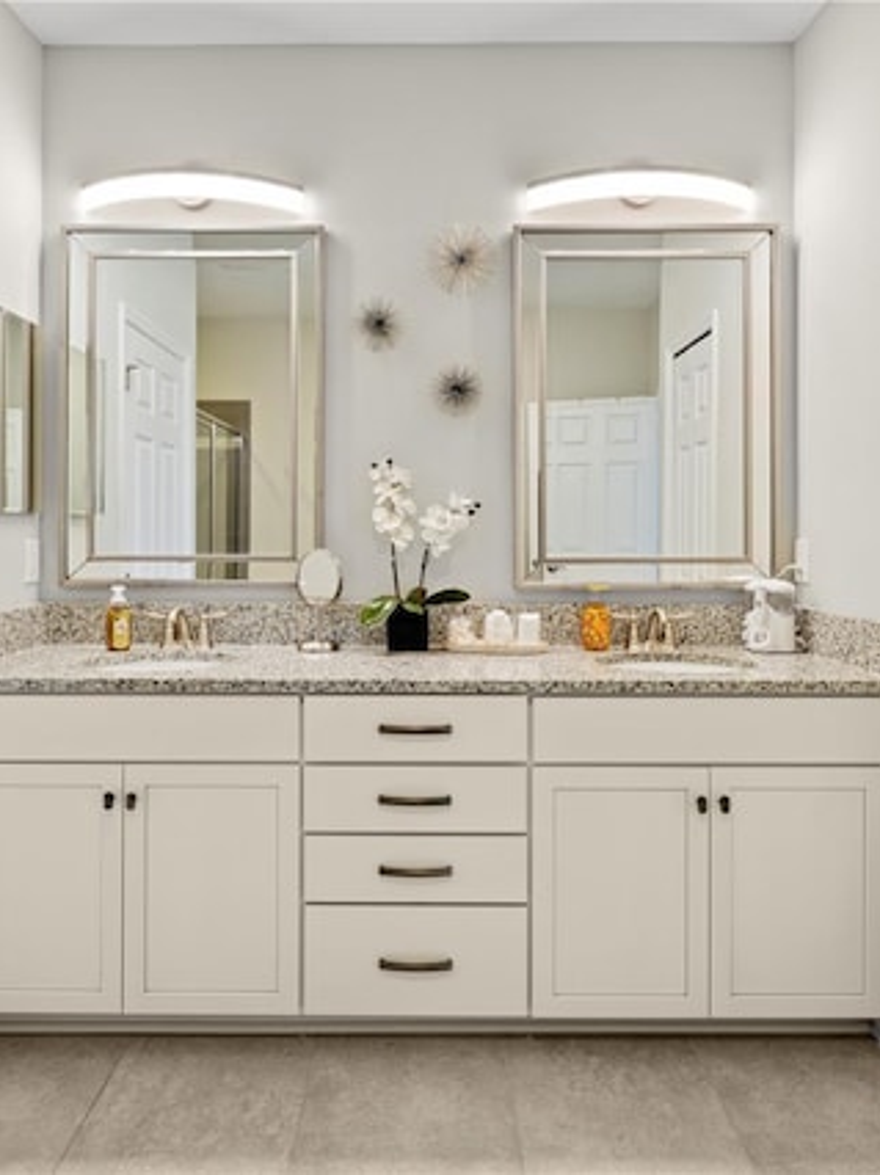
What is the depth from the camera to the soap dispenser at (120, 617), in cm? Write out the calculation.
Edge pixels: (119, 583), (119, 652)
True span across the line of sight ≈ 18.2 cm
Span in pixels = 652 - 583 = 69 px
Focal length ≈ 1160 px
Depth = focal length × true span / span in pixels = 1160 × 18.2 / 69 = 306.0 cm
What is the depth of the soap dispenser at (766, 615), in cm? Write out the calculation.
Edge pixels: (769, 577), (769, 653)
True span across the line of sight ≈ 19.6 cm
Span in pixels = 653 - 577 = 76 px
Depth = focal length × true span / span in pixels = 1160 × 19.6 / 76 = 299.2 cm
